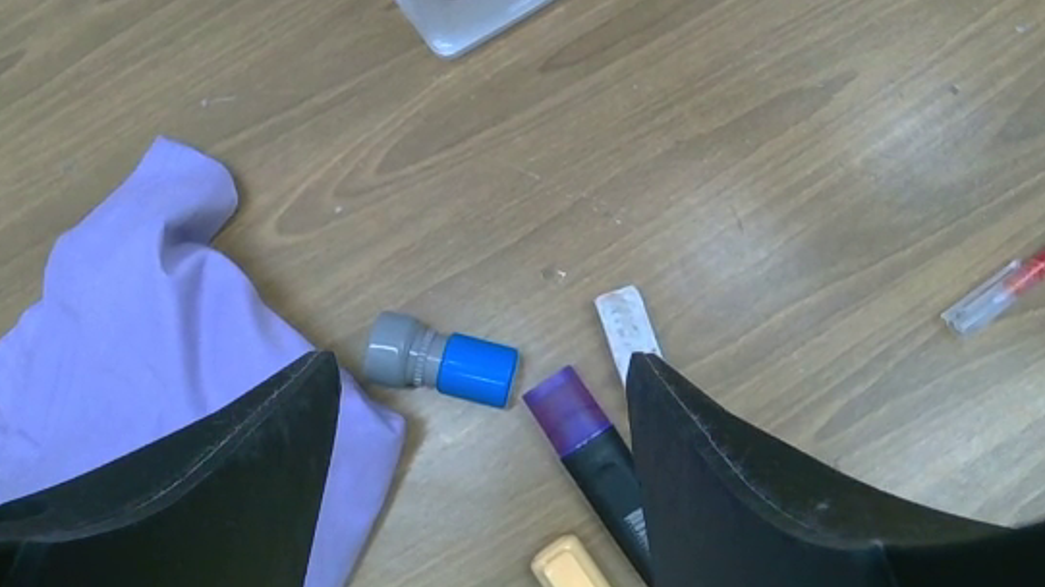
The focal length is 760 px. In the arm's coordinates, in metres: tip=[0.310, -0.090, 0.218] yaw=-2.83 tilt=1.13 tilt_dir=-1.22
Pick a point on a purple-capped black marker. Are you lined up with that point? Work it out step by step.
Purple-capped black marker: pixel (582, 435)
Where the gripper would land if lowered straight down: (532, 428)
Gap right in the image ≈ 0.023 m
Gap up in the image ≈ -0.004 m
Image right, in the arm's axes = (cos(yaw), sin(yaw)) = (cos(-2.83), sin(-2.83)) = (-0.952, -0.307)
Image up, in the arm's axes = (-sin(yaw), cos(yaw)) = (0.307, -0.952)
Move = gap right × image right + gap up × image up = 0.023 × (-0.952, -0.307) + (-0.004) × (0.307, -0.952) = (-0.023, -0.003) m
Target = tip + move = (0.310, -0.090) + (-0.023, -0.003) = (0.287, -0.093) m
Distance to move = √((-0.023)² + (-0.003)²) = 0.023 m
Lined up (within 0.02 m)? 0.023 ≥ 0.02, so no
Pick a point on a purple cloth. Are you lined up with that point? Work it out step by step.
Purple cloth: pixel (149, 333)
Where the gripper would land if lowered straight down: (532, 428)
Gap right in the image ≈ -0.159 m
Gap up in the image ≈ 0.037 m
Image right, in the arm's axes = (cos(yaw), sin(yaw)) = (cos(-2.83), sin(-2.83)) = (-0.952, -0.307)
Image up, in the arm's axes = (-sin(yaw), cos(yaw)) = (0.307, -0.952)
Move = gap right × image right + gap up × image up = -0.159 × (-0.952, -0.307) + 0.037 × (0.307, -0.952) = (0.163, 0.014) m
Target = tip + move = (0.310, -0.090) + (0.163, 0.014) = (0.473, -0.076) m
Distance to move = √(0.163² + 0.014²) = 0.164 m
Lined up (within 0.02 m)? 0.164 ≥ 0.02, so no
